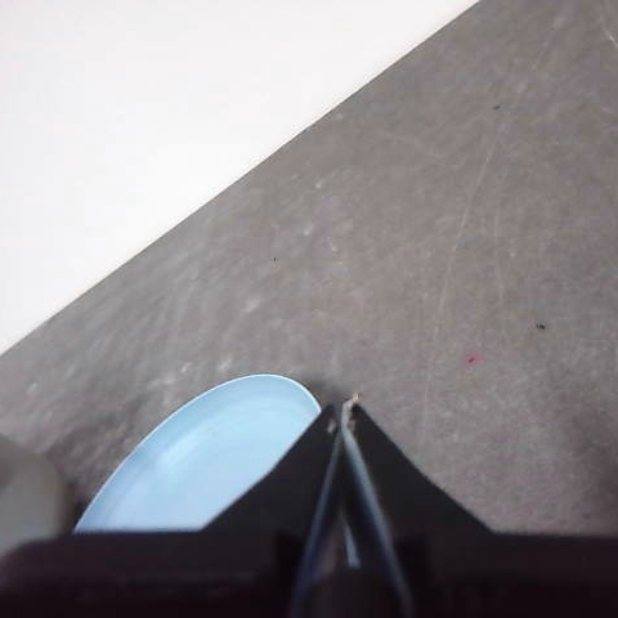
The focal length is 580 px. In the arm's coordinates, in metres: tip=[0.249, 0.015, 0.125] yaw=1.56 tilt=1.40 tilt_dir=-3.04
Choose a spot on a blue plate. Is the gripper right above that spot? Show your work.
Blue plate: pixel (197, 456)
Where the gripper would land: below the image
Offset right in the image ≈ -0.178 m
Offset up in the image ≈ 0.159 m
Image right, in the arm's axes = (cos(yaw), sin(yaw)) = (cos(1.56), sin(1.56)) = (0.011, 1.000)
Image up, in the arm's axes = (-sin(yaw), cos(yaw)) = (-1.000, 0.011)
Move = offset right · image right + offset up · image up = -0.178 · (0.011, 1.000) + 0.159 · (-1.000, 0.011) = (-0.161, -0.176) m
Goal = tip + move = (0.249, 0.015) + (-0.161, -0.176) = (0.088, -0.161) m
Distance to move = √((-0.161)² + (-0.176)²) = 0.239 m
Lined up (within 0.02 m)? 0.239 ≥ 0.02, so no
